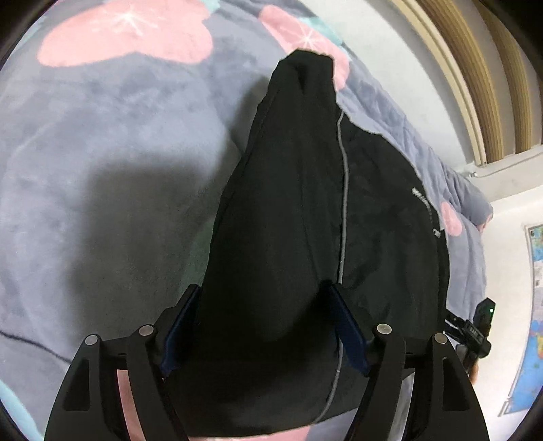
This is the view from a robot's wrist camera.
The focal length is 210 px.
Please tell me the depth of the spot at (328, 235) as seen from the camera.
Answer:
Depth: 4.8 inches.
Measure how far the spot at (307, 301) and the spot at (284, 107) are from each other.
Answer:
My estimate is 4.6 inches.
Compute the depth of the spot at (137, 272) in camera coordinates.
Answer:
4.1 inches, roughly.
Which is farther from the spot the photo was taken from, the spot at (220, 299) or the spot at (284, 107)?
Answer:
The spot at (284, 107) is farther.
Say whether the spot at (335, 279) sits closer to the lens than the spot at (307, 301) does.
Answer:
no
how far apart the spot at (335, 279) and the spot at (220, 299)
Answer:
About 2.8 inches, straight-line.
